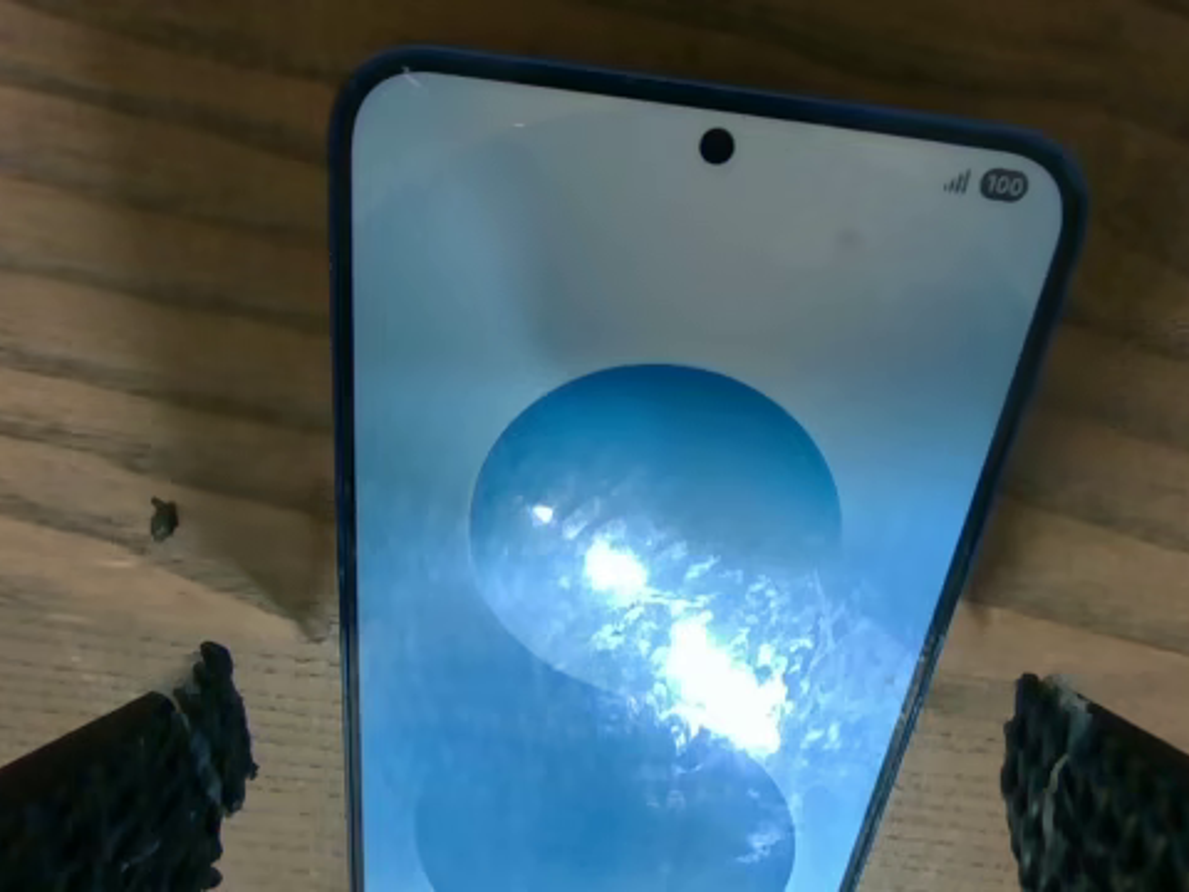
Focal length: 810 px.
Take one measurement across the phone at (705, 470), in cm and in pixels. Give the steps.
True span ≈ 7.6 cm
Edges: (338, 470), (997, 470)
Span in pixels = 997 − 338 = 659 px
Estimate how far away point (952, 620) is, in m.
0.110
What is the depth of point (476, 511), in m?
0.094
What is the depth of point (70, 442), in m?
0.100
